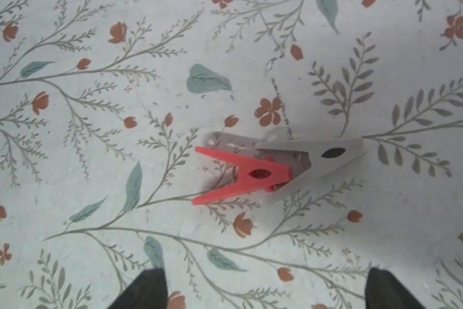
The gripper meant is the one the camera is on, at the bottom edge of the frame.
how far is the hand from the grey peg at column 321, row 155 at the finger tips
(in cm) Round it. 7 centimeters.
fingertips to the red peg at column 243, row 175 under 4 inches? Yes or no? Yes.
